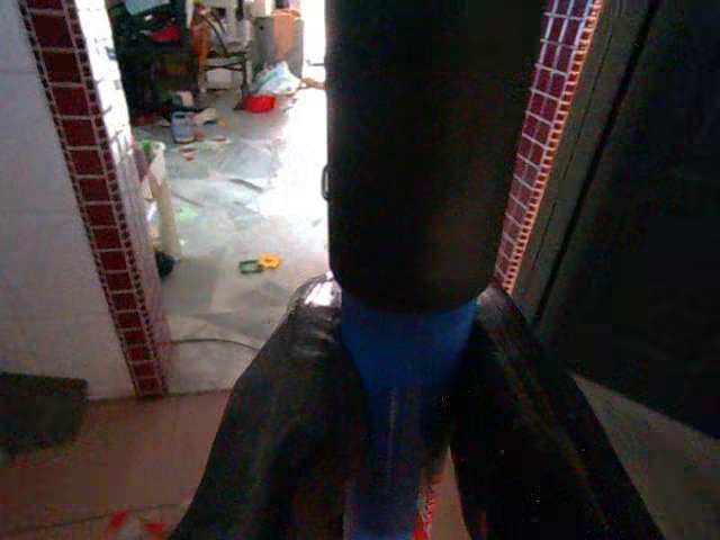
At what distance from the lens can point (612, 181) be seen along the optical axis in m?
0.955

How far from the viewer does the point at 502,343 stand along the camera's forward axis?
7.0cm

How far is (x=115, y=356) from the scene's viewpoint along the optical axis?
0.961 metres

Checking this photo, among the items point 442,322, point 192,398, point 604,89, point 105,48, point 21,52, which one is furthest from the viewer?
point 192,398

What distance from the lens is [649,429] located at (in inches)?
40.54

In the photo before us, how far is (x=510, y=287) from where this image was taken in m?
1.112

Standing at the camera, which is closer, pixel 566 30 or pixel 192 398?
pixel 566 30

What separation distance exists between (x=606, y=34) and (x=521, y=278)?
534 mm

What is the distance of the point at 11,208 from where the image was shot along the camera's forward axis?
2.534 ft

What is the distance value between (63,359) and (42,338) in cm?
6.4

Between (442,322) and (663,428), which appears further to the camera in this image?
(663,428)

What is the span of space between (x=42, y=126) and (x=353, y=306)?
33.33 inches

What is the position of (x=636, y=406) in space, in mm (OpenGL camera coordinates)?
(657, -343, -1081)

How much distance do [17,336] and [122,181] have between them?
39.8 cm

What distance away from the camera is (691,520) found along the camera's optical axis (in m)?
0.869

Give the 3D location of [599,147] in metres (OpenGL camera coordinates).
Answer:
(0.500, 0.242, -0.951)

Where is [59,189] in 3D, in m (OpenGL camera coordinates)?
(-0.513, 0.125, -0.768)

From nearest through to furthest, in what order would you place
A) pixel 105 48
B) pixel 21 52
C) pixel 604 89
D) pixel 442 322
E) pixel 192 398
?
pixel 442 322
pixel 21 52
pixel 105 48
pixel 604 89
pixel 192 398

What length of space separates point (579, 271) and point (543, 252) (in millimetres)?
91

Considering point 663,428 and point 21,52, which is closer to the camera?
point 21,52

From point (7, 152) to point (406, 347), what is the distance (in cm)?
89.2

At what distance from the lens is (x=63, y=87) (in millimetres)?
687

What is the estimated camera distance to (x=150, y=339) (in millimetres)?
950
